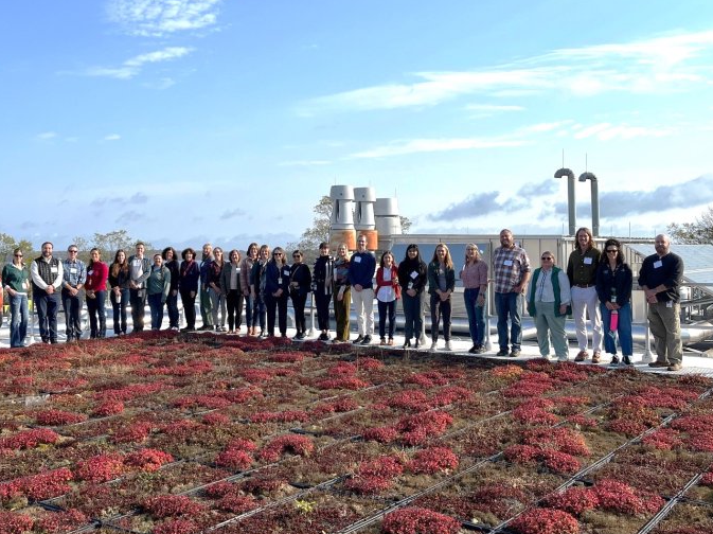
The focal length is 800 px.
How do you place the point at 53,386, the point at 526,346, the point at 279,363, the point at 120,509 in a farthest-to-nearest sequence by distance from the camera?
the point at 526,346, the point at 279,363, the point at 53,386, the point at 120,509

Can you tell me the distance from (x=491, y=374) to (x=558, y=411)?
2.35m

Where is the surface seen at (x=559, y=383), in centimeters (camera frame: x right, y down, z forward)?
(277, 158, 1129)

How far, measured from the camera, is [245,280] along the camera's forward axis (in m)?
16.3

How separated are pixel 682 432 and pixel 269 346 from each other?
799 cm

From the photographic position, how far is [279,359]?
44.0 feet

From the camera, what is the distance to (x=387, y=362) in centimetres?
1318

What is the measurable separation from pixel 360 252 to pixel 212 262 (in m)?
3.59

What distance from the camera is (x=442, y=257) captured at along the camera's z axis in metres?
13.8

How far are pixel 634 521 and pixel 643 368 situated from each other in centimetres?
700

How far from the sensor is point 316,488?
6.58 meters

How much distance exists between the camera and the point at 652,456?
7588 millimetres

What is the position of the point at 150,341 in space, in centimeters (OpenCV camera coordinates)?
(-404, 147, 1563)

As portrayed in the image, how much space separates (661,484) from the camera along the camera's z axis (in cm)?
669

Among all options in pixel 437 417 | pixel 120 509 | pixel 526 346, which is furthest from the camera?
pixel 526 346

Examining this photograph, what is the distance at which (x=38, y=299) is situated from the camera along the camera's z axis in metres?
15.4

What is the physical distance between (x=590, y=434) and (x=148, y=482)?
4.51 m

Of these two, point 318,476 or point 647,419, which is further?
point 647,419

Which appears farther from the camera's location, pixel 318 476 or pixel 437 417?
pixel 437 417

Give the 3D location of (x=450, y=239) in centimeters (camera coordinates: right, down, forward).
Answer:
(263, -76, 2281)

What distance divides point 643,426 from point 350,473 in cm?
353

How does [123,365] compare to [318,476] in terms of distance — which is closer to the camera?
[318,476]

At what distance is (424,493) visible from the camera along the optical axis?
6466mm
